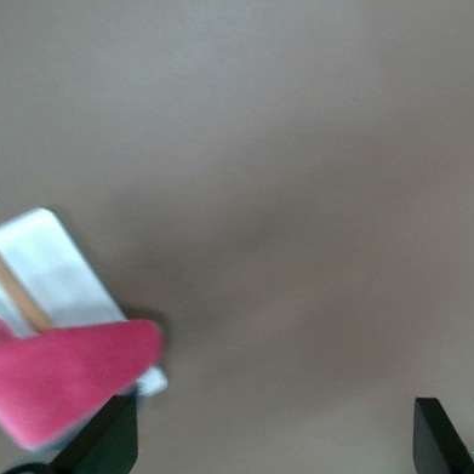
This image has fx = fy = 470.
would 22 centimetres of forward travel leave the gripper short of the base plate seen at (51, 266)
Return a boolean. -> true
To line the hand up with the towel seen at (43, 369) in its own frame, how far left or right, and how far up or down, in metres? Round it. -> To line the gripper up with the towel seen at (43, 369) in its own frame, it should move 0.22 metres to the left and 0.08 metres down.
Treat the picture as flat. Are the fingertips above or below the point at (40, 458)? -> In the picture, the fingertips are above the point at (40, 458).
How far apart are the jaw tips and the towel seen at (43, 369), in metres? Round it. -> The straight-line distance between the gripper tips and the towel seen at (43, 369) is 0.33 metres.
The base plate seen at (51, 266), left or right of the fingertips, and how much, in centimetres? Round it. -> Lining my fingers up with the base plate seen at (51, 266) takes a sideways move of 26 centimetres to the left.
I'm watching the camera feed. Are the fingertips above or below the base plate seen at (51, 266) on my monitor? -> In the image, the fingertips are below the base plate seen at (51, 266).
